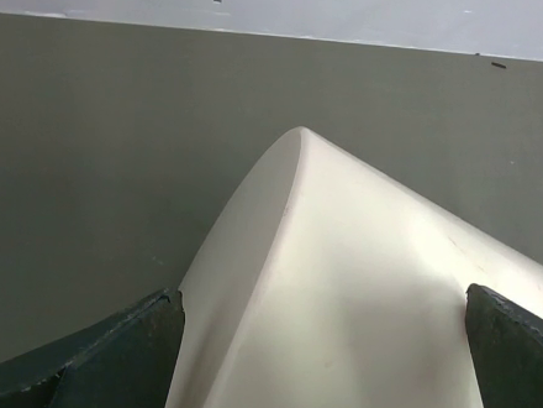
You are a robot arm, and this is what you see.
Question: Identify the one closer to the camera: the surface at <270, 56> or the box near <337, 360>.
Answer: The box near <337, 360> sits closer.

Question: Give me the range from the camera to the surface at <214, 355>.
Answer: Its depth is about 12.1 cm.

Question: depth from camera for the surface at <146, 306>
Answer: The surface at <146, 306> sits about 13.2 cm away.

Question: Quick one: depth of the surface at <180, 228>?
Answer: I'd estimate 36.5 cm.

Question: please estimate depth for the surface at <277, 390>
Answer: About 11.2 cm from the camera.

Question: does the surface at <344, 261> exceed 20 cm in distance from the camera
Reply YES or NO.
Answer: NO

